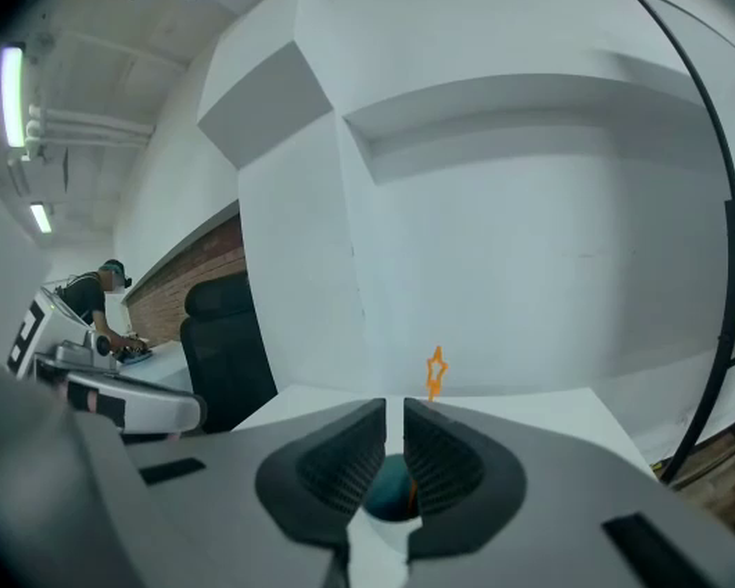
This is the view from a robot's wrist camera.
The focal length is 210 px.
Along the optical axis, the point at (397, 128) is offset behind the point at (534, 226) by 89 mm.
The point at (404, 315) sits 632 mm from the camera.
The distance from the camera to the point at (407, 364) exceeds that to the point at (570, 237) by 262 mm.
